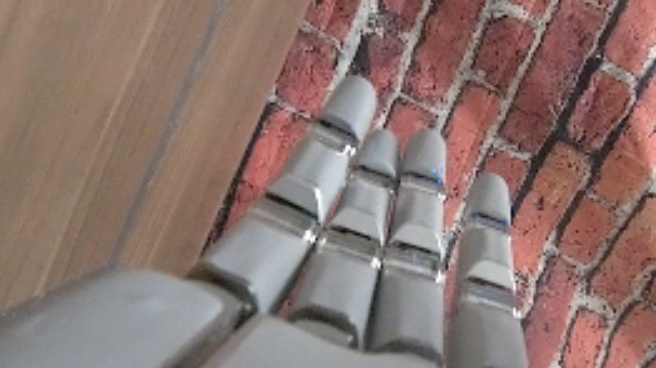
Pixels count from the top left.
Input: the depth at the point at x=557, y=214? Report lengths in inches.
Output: 27.9 inches
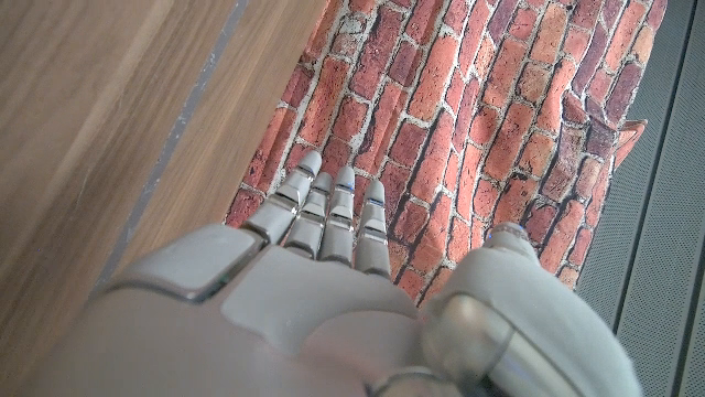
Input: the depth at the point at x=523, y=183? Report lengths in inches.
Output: 23.7 inches
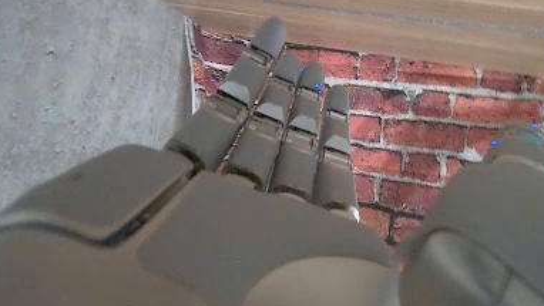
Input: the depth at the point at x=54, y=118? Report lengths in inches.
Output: 17.6 inches
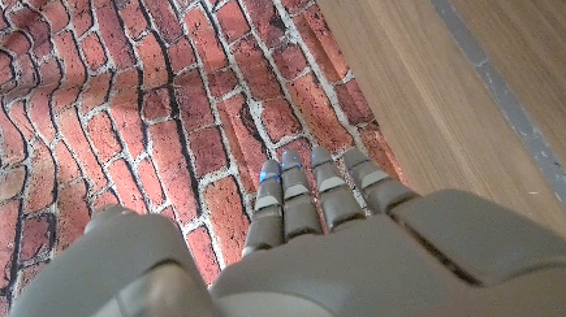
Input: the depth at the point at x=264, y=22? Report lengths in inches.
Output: 25.1 inches
